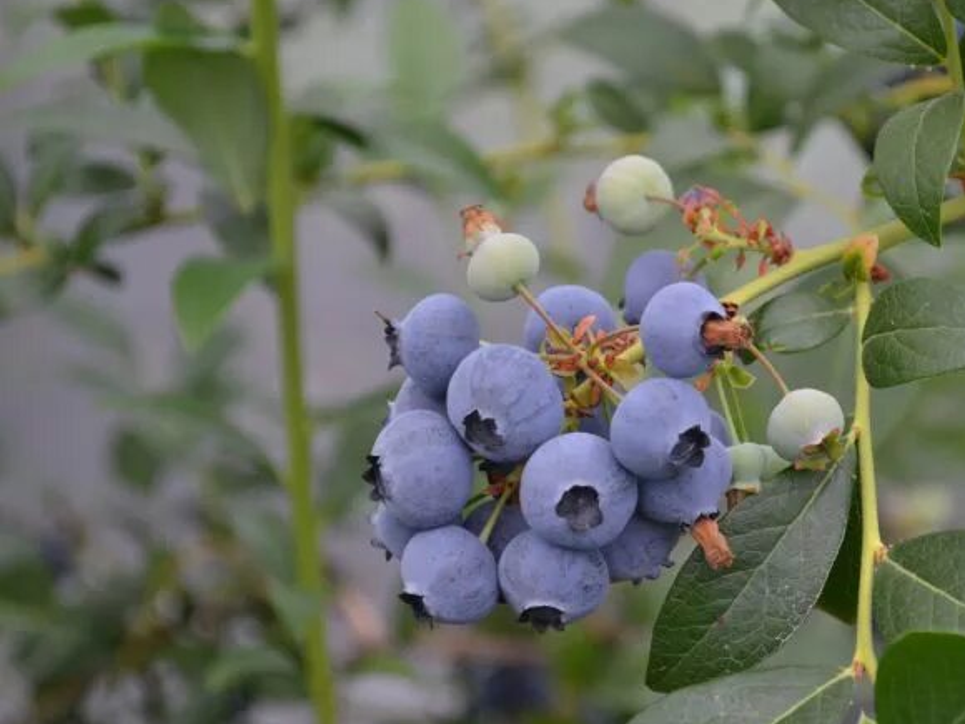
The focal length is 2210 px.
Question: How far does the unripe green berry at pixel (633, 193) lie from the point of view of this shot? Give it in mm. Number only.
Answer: 321

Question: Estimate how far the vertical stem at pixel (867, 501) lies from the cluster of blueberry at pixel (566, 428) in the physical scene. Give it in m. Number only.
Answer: 0.042

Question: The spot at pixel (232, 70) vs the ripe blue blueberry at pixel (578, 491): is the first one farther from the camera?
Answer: Yes.

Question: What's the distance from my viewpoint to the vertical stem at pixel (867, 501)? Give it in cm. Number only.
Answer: 30.0

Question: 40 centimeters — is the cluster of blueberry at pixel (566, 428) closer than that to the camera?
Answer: Yes.

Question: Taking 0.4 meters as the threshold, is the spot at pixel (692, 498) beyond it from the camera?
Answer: No.

